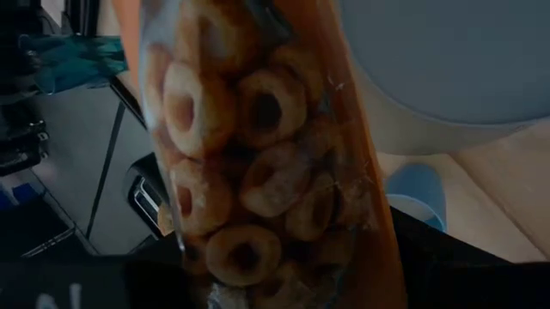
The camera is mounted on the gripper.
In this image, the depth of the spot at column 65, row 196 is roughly 3.77 m.
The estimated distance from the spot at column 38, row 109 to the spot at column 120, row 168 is 1.41 m.
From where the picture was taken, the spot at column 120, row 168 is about 2.60 m away.
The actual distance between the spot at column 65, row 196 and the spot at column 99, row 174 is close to 1.36 m.
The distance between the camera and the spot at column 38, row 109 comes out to 3.05 m.
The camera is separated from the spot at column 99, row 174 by 2.92 m.
